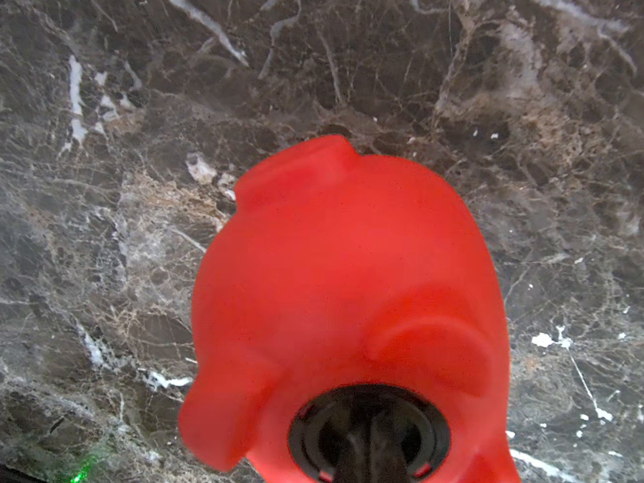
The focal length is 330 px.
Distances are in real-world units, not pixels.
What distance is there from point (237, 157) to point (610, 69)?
0.601 ft

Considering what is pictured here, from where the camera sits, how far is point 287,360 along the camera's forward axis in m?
0.077

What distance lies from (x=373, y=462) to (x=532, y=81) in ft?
0.528

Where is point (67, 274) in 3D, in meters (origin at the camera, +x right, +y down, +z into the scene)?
(-0.146, 0.018, 0.217)

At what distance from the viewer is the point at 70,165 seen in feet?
0.661

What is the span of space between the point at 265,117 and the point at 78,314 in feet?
0.527

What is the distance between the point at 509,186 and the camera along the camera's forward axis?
152mm

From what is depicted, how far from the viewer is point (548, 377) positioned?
0.542 feet

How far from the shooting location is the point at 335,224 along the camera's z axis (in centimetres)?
8.0

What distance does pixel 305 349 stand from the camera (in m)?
0.075

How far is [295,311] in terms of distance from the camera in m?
0.076

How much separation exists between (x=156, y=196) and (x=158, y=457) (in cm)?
16.0

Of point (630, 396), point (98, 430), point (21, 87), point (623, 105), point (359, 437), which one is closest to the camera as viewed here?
point (359, 437)

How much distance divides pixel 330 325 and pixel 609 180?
160 millimetres

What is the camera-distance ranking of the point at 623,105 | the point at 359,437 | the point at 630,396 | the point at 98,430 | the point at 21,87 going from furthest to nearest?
the point at 98,430, the point at 21,87, the point at 630,396, the point at 623,105, the point at 359,437

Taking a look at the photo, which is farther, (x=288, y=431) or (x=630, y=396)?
(x=630, y=396)

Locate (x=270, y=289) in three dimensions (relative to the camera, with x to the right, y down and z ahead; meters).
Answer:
(-0.011, 0.010, 0.079)

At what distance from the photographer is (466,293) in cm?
7.5

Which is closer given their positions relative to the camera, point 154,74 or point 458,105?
point 458,105

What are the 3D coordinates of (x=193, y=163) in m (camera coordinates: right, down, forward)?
(-0.066, -0.038, 0.186)

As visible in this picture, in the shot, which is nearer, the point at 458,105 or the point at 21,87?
the point at 458,105

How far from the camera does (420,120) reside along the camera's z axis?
15.6 centimetres

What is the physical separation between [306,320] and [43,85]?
206 millimetres
